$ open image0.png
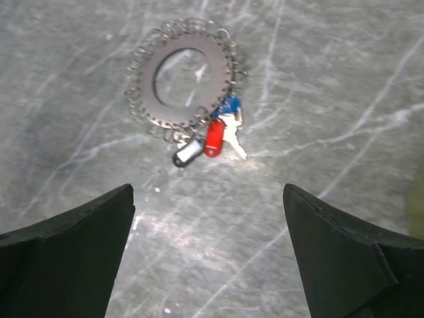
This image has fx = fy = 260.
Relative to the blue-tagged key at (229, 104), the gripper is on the left.
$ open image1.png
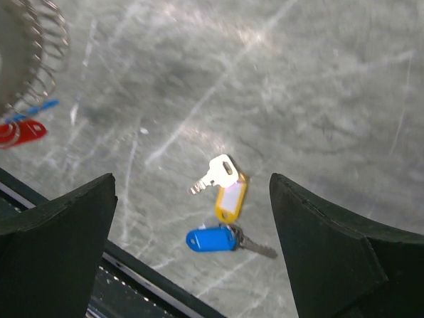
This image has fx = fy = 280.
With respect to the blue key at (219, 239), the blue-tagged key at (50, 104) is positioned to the left in the frame.
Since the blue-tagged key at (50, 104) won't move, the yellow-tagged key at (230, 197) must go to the left in the image to meet it.
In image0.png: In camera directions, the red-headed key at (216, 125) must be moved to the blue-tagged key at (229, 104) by 16 millimetres to the right, 26 millimetres up and 0 millimetres back.
